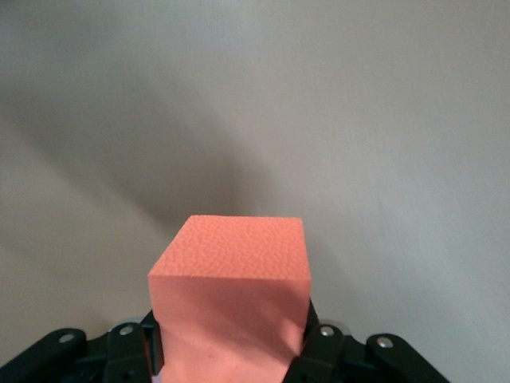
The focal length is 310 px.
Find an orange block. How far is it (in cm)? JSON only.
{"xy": [229, 283], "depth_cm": 11.3}
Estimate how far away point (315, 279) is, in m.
0.245
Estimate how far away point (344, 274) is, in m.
0.242
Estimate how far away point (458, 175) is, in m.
0.218
